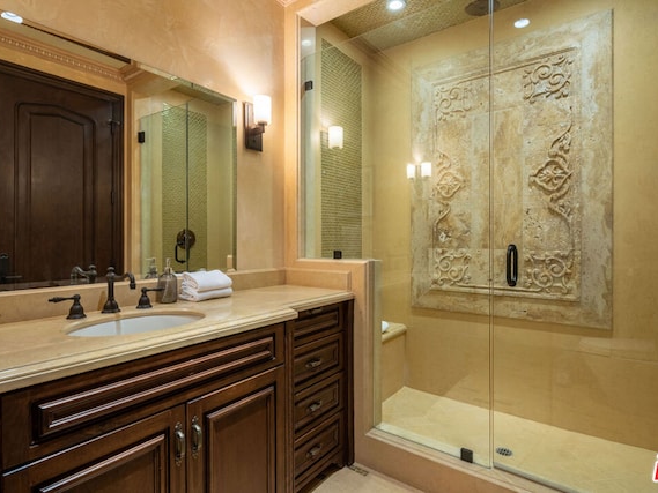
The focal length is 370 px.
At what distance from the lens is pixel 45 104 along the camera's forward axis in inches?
54.5

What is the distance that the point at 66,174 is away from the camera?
1438mm

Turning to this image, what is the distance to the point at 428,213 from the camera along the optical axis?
9.22 ft

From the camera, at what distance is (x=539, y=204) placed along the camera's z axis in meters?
2.44

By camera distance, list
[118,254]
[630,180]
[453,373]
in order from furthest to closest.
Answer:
[453,373]
[630,180]
[118,254]

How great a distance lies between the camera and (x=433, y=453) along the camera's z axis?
180 cm

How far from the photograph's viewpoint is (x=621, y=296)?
217cm

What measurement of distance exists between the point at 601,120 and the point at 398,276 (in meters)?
1.63

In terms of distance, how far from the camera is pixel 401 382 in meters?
2.64

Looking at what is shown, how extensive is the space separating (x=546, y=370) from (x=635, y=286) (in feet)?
2.45

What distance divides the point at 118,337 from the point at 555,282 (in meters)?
2.50

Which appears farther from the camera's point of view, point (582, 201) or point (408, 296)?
point (408, 296)

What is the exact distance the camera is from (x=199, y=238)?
1917 mm

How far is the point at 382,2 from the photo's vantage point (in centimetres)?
244

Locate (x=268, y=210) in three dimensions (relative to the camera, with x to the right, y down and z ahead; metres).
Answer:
(-0.38, -0.23, 2.31)

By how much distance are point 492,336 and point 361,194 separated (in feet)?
4.61

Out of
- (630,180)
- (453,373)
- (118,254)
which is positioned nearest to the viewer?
(118,254)

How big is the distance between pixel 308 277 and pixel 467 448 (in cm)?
124

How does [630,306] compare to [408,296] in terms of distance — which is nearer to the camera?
[630,306]

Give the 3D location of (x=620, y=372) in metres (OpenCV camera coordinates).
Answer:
(1.77, 0.76, 2.17)

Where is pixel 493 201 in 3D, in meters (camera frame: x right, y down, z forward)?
(1.19, -0.33, 2.61)

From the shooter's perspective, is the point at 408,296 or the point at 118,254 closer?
the point at 118,254

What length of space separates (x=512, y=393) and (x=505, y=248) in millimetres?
1002
